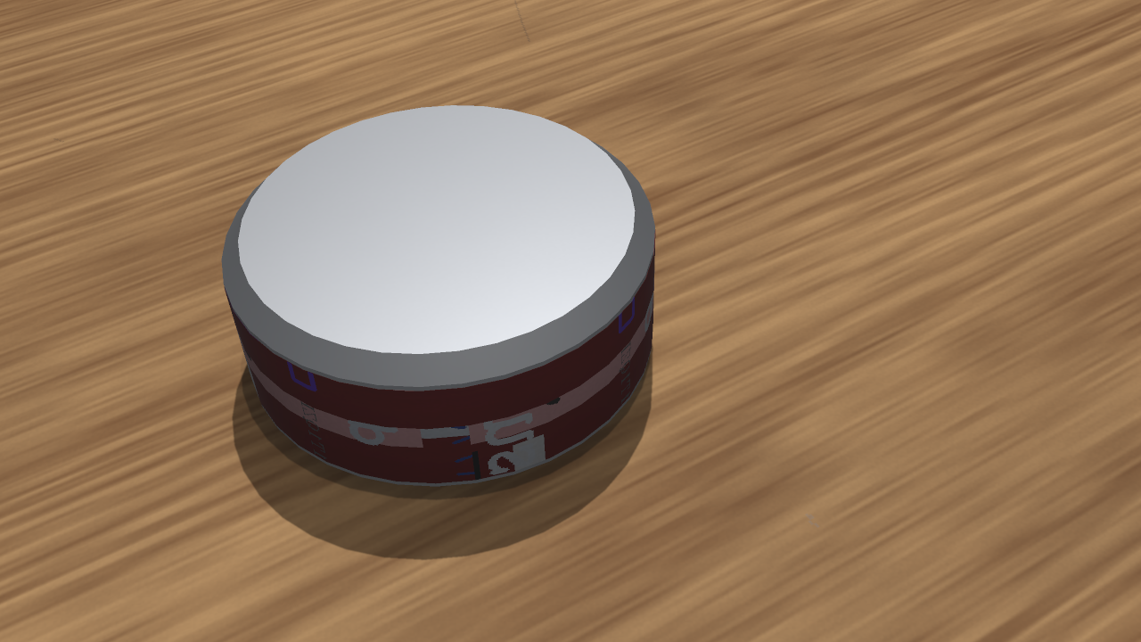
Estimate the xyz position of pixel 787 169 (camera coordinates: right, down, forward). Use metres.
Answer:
(0.054, -0.038, 0.301)

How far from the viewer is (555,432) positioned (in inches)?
8.86

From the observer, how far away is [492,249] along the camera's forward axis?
8.95 inches

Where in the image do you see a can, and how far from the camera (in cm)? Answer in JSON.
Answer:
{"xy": [444, 293], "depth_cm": 21.9}

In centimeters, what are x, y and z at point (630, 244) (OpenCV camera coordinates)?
(1.1, -1.4, 22.8)

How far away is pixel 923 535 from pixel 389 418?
0.325ft

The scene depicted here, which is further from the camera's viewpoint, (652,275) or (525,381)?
(652,275)

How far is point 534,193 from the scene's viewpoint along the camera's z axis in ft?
0.79

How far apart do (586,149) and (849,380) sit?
0.07m

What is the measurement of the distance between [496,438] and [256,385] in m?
0.05

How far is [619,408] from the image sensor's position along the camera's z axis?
0.24 metres

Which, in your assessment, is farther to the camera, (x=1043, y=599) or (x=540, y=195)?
(x=540, y=195)

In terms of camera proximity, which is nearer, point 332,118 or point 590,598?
point 590,598

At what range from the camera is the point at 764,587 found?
0.21 meters

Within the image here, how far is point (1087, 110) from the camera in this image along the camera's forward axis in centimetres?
31.7

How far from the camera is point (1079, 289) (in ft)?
0.87

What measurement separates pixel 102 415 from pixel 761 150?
16.9cm

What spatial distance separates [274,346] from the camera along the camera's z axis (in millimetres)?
215
